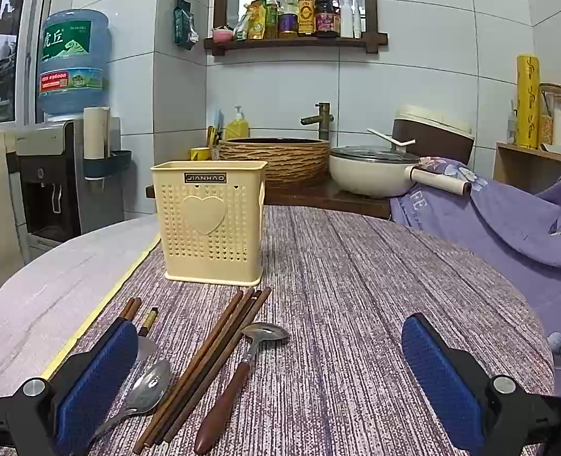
Range to the yellow holder at x=212, y=221? Round it. Tell me briefly.
Answer: Close to 16 inches.
How far is the yellow holder at x=212, y=221 from pixel x=8, y=106? Round it. Tell me briefly.
Answer: Close to 46 inches.
dist pixel x=300, y=355 to pixel x=421, y=366? Round it. Tell me briefly.
Answer: Roughly 9 inches.
How far is pixel x=300, y=355 from me, looking through this camera? Round it. Tell me briefly.
Answer: The depth is 12 inches.
From this vantage point, how far off is pixel x=227, y=259? Round it. Tell me briefly.
Answer: Roughly 17 inches from the viewpoint.
How far into the scene is pixel x=431, y=123, counting from the camera? Round it. Tell me briefly.
Answer: Close to 39 inches.
What depth does the camera see pixel x=30, y=313 at? Round it. Tell me briefly.
Answer: 12 inches.
